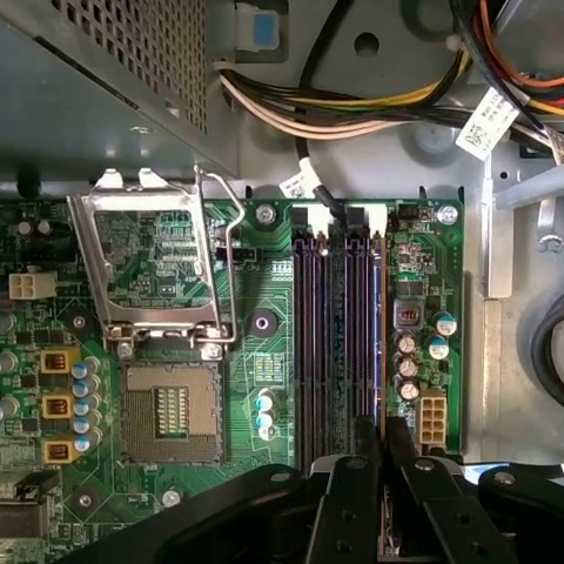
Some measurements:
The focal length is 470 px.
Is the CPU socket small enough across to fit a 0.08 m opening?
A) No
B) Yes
B) Yes
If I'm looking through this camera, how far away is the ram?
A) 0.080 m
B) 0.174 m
B) 0.174 m
